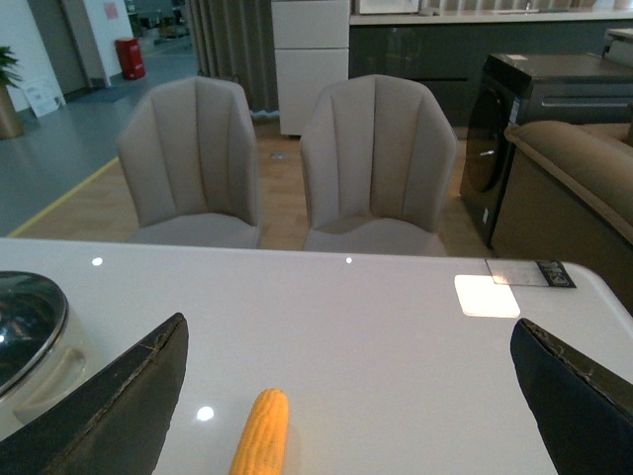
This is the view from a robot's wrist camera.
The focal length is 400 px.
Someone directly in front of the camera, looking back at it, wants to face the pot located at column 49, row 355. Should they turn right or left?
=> right
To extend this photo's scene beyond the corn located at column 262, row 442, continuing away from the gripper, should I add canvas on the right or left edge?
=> left
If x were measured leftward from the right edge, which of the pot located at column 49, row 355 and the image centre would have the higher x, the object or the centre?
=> the object
